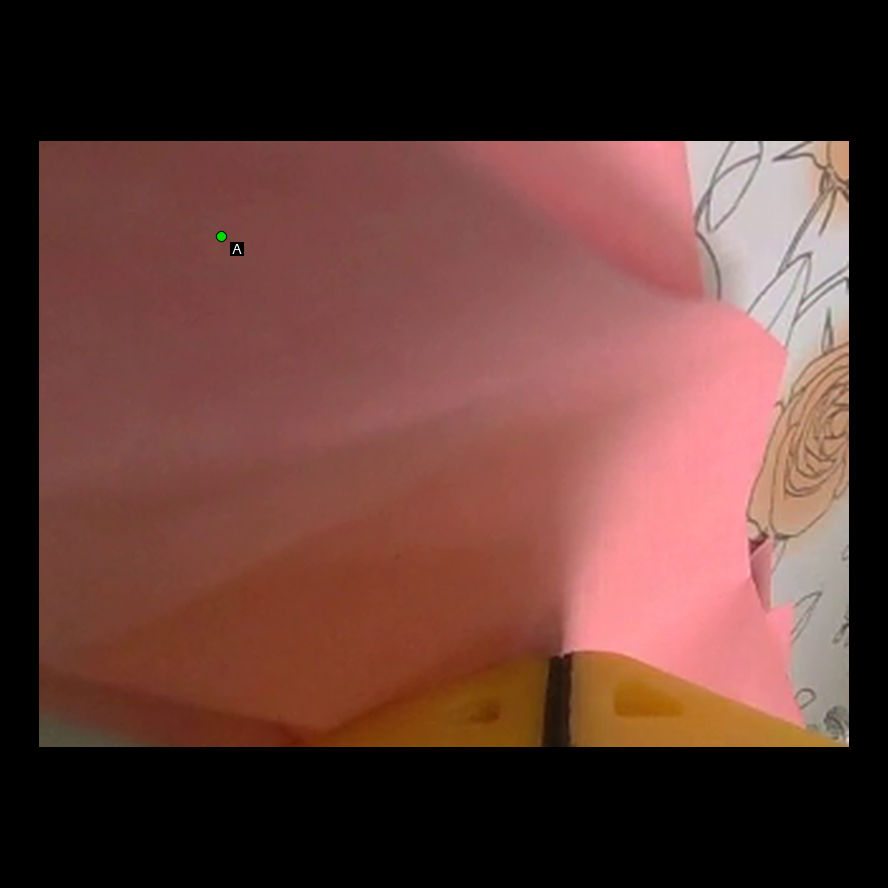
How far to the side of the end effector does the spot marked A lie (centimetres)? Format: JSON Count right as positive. {"right_cm": -1.9}
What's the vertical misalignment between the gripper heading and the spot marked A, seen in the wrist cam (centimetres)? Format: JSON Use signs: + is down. {"down_cm": -5.3}
